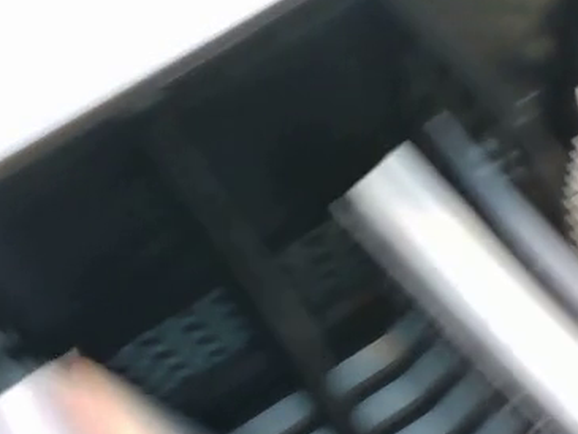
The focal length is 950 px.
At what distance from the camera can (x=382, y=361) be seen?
494mm

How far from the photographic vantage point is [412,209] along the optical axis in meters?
0.384

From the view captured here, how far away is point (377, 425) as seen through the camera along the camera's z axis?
48.3 centimetres

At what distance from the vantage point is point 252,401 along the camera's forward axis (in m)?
0.489
